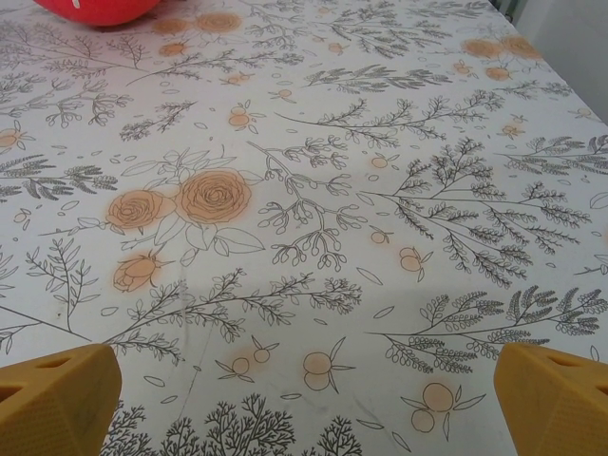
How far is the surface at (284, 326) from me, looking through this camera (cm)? 15.9
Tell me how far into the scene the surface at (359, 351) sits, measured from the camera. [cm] 15.3
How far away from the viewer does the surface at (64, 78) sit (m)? 0.264
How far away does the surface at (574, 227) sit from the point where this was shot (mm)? 196
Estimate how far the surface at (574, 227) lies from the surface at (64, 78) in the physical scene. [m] 0.338
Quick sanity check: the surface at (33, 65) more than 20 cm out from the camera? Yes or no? Yes.
